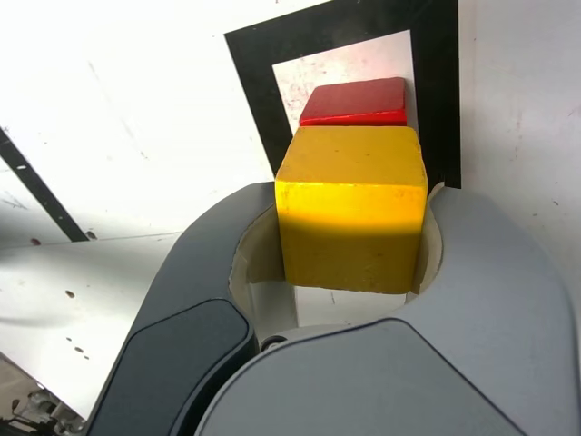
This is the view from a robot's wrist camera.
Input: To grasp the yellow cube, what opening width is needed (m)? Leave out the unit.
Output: 0.04
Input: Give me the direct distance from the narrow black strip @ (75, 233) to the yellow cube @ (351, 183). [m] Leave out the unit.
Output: 0.26
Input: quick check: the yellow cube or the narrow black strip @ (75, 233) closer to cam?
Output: yellow cube
